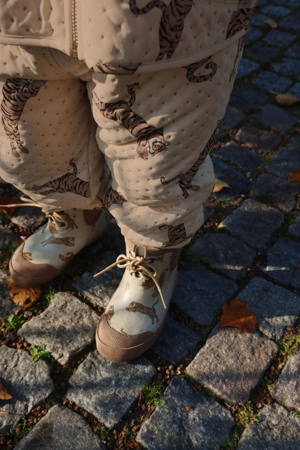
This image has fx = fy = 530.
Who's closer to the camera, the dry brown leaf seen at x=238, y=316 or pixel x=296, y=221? dry brown leaf seen at x=238, y=316
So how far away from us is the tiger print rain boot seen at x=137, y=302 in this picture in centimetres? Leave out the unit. 58.5
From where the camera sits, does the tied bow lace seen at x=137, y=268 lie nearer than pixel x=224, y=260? yes
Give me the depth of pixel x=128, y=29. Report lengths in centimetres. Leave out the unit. 36.4
